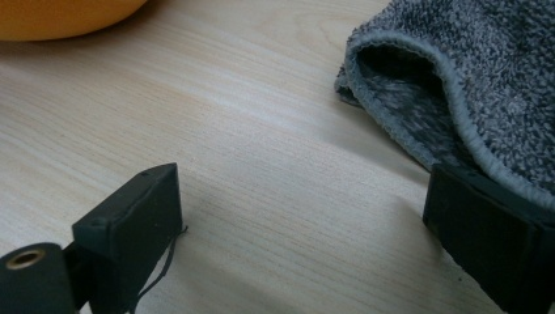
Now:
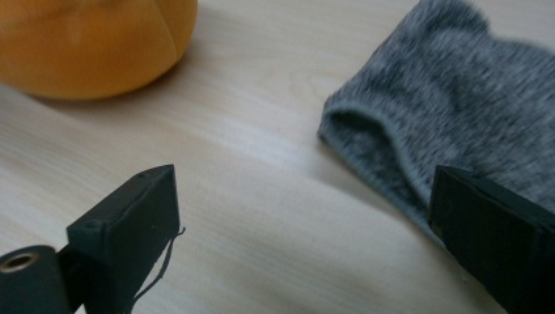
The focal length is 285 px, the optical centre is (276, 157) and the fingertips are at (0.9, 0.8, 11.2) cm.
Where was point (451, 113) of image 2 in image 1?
[513, 56]
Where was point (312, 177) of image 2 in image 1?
[328, 141]
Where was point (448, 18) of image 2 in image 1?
out of view
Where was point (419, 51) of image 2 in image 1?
out of view
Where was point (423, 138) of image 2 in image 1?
[479, 86]
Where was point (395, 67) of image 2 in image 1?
out of view
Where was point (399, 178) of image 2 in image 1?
[446, 140]
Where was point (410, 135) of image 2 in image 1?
[468, 79]
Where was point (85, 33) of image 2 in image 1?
out of view
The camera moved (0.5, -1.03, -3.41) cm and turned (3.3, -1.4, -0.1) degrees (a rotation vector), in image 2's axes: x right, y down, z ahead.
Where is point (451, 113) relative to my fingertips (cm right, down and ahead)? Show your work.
Same point in image 1: (513, 56)
Lens distortion: small
Without the rotation = (513, 56) rotated by (-3.3, 1.4, 0.1) degrees = (521, 73)
Disparity in x = 521 − 451 = 70 px
Pixels from centre = 521 − 276 = 245 px
Depth = (focal length × move right − pixels from centre × move ahead) ÷ disparity = (285 × 0.5 − 245 × (-3.41)) ÷ 70 = (142.5 − (-835.45)) ÷ 70 = 977.95 ÷ 70 = 14.0 cm
Right of the camera = (x − centre x) × depth ÷ focal length = (451 − 276) × 14.0 ÷ 285 = 8.6 cm
Down from the camera = (y − centre y) × depth ÷ focal length = (113 − 157) × 14.0 ÷ 285 = -2.2 cm
From the fingertips = (right, down, depth) − fingertips = (8.6, -2.2, 14.0) − (0.9, 0.8, 11.2) = (7.7, -3.0, 2.8) cm
Is that point where the fingertips would close? no
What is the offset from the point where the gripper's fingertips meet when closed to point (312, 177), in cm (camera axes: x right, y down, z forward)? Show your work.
Same point in image 1: (328, 141)
Lens distortion: small
Without the rotation = (328, 141) rotated by (-3.3, 1.4, 0.1) degrees = (335, 157)
Disparity in x = 335 − 312 = 23 px
Pixels from centre = 335 − 276 = 59 px
Depth = (focal length × move right − pixels from centre × move ahead) ÷ disparity = (285 × 0.5 − 59 × (-3.41)) ÷ 23 = (142.5 − (-201.19)) ÷ 23 = 343.69 ÷ 23 = 14.9 cm
Right of the camera = (x − centre x) × depth ÷ focal length = (312 − 276) × 14.9 ÷ 285 = 1.9 cm
Down from the camera = (y − centre y) × depth ÷ focal length = (177 − 157) × 14.9 ÷ 285 = 1.0 cm
From the fingertips = (right, down, depth) − fingertips = (1.9, 1.0, 14.9) − (0.9, 0.8, 11.2) = (1.0, 0.2, 3.7) cm
Is that point where the fingertips would close? no
